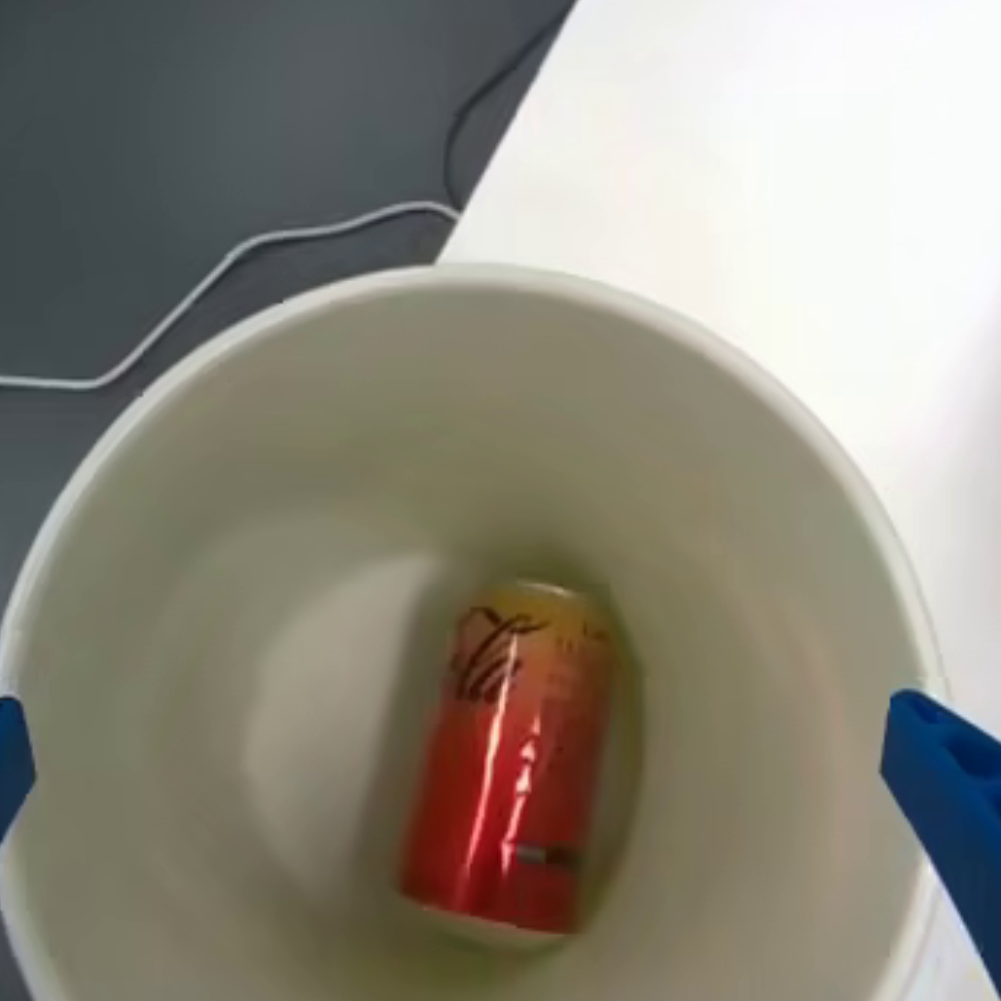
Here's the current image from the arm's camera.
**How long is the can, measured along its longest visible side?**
approx. 112 millimeters

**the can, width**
approx. 61 millimeters

